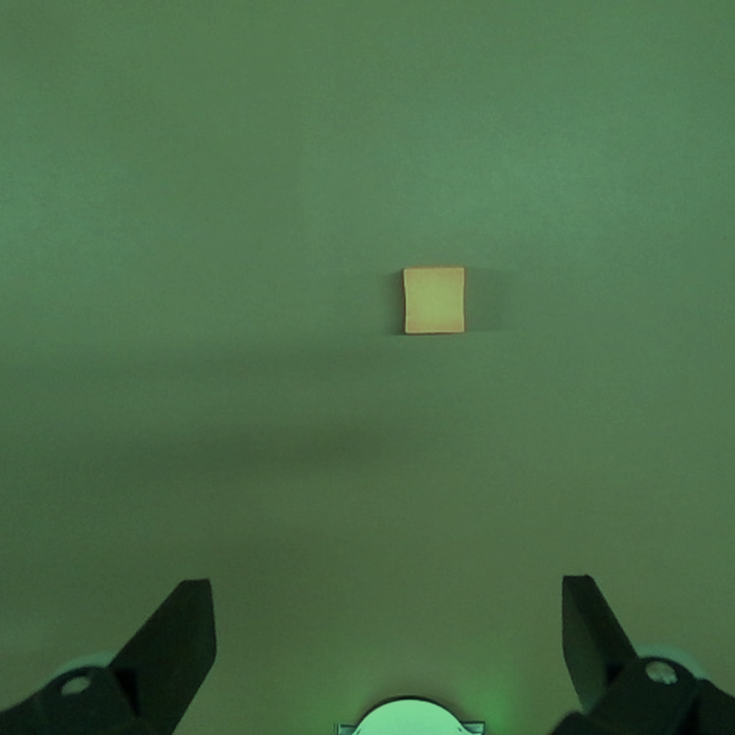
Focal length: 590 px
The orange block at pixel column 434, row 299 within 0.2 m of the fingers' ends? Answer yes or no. no
